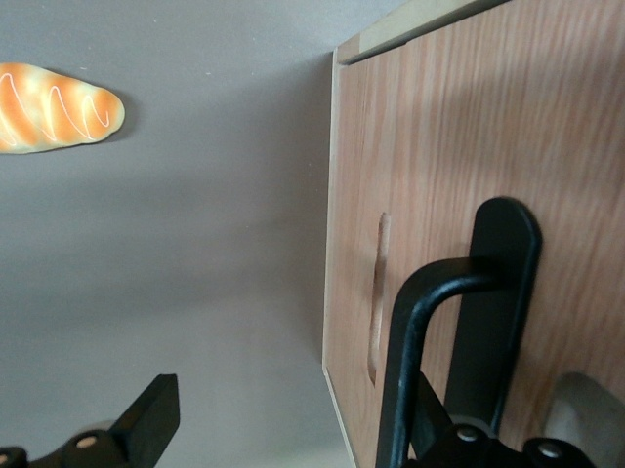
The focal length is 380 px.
**Question:** How much more must the gripper move forward for its fingers to be level with the croissant located at (51, 111)?
A) 140 millimetres
B) 100 millimetres
**Answer:** A

**Question:** Must the jaws be moved left so they line up with the croissant located at (51, 111)?
A) No
B) Yes
**Answer:** B

**Question:** how far up or down should you move the gripper, in its own frame, to line up on the croissant located at (51, 111)?
A) down by 126 millimetres
B) up by 126 millimetres
**Answer:** B

